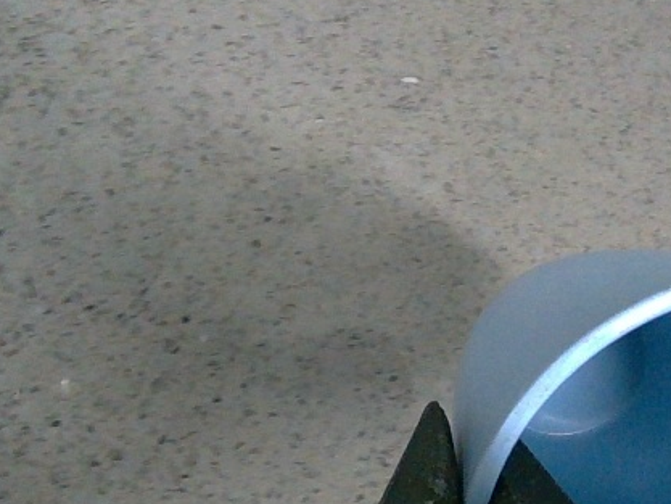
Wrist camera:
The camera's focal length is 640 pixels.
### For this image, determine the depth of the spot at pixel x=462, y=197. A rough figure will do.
It's 25 cm away.

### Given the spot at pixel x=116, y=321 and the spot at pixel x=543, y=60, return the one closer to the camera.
That would be the spot at pixel x=116, y=321.

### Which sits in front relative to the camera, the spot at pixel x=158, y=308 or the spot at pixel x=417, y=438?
The spot at pixel x=417, y=438, I think.

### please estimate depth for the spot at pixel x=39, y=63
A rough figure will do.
The spot at pixel x=39, y=63 sits about 21 cm away.

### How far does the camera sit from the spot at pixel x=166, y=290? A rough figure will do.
Close to 20 cm.

